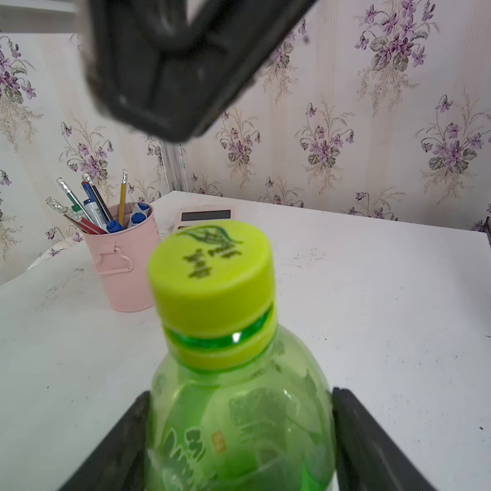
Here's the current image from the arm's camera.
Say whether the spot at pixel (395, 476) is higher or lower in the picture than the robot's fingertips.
Lower.
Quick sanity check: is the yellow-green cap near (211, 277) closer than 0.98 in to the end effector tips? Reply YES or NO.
NO.
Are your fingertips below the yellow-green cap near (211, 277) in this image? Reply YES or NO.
YES.
